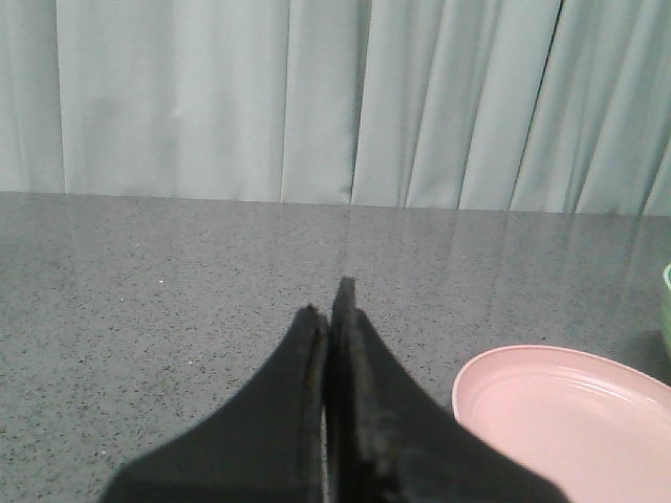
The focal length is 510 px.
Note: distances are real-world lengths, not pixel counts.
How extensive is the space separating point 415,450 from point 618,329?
56.0 cm

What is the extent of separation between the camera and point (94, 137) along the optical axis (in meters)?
0.747

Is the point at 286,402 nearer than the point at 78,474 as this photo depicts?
Yes

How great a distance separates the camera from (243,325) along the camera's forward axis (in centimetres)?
48.4

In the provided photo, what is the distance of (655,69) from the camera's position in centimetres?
84.3

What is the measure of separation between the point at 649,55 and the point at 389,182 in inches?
18.16

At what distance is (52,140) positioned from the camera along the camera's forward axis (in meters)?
0.740

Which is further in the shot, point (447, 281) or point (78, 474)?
point (447, 281)

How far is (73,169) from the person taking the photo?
29.93 inches

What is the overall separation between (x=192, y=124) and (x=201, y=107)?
0.095ft

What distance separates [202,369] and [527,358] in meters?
0.271

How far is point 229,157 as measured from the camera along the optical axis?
0.791m

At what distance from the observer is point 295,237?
0.698 meters

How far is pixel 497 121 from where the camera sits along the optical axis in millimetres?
838

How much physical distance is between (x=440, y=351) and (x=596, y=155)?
59.5 centimetres

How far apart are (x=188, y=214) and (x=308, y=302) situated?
29.2 cm

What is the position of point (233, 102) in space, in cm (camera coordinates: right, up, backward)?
(-15.2, 18.6, -76.0)

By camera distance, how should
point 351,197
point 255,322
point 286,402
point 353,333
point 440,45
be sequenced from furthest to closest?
point 351,197
point 440,45
point 255,322
point 353,333
point 286,402

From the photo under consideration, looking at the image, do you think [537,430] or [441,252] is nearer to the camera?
[537,430]

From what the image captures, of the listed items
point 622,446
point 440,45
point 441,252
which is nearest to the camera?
point 622,446

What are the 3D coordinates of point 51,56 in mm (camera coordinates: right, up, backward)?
(-381, 231, -695)

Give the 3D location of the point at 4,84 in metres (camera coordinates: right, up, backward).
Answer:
(-0.448, 0.194, -0.699)

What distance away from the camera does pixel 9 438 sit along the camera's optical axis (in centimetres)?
33.5
